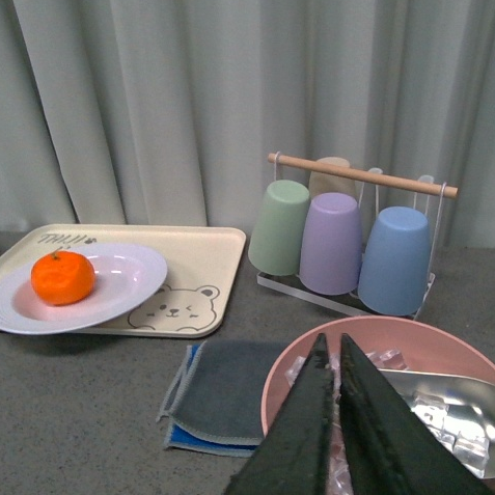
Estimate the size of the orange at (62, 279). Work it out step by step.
True span ~ 7.2 cm
Edge pixels: (62, 251), (62, 304)
Span in pixels = 304 - 251 = 53 px
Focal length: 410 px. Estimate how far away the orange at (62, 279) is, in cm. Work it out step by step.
Distance from the camera = focal length * true span / span in pixels = 410 * 7.2 / 53 = 55.7 cm
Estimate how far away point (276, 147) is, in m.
0.633
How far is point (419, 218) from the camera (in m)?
0.437
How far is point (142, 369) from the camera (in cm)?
47.1
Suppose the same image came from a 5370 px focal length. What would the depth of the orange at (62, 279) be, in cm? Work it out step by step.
Distance from the camera = focal length * true span / span in pixels = 5370 * 7.2 / 53 = 729.5 cm
